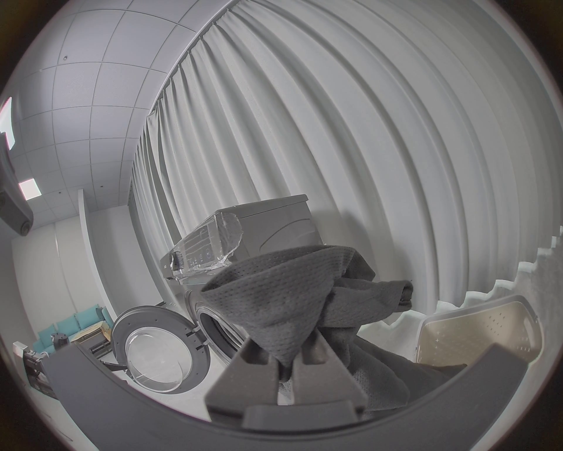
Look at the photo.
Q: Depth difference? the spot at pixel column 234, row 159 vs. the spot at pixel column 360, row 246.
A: 0.237 metres
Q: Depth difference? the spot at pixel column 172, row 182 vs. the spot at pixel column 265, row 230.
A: 0.973 metres
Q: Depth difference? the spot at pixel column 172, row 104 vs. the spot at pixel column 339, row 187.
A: 0.491 metres
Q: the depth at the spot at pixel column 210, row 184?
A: 1.119 metres
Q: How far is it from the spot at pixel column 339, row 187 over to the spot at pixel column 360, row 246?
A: 0.306 metres
